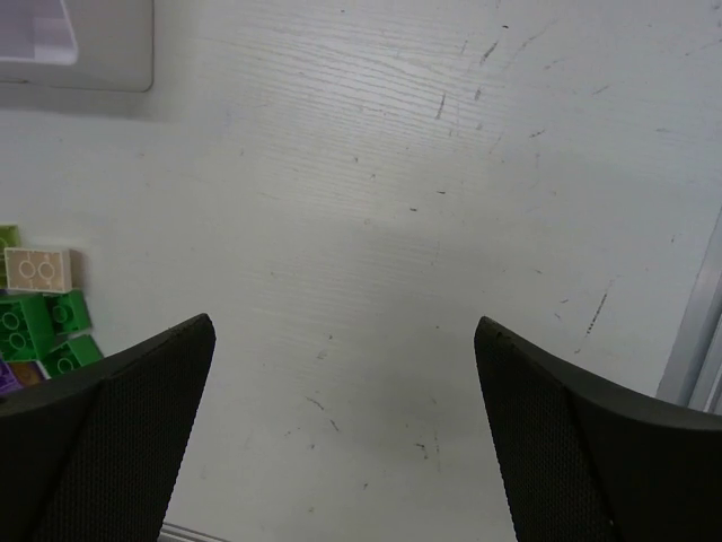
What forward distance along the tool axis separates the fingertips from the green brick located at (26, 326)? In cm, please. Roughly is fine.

9

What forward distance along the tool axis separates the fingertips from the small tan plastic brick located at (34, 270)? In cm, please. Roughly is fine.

13

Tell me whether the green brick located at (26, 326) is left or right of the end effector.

left

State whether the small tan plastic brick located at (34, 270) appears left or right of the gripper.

left

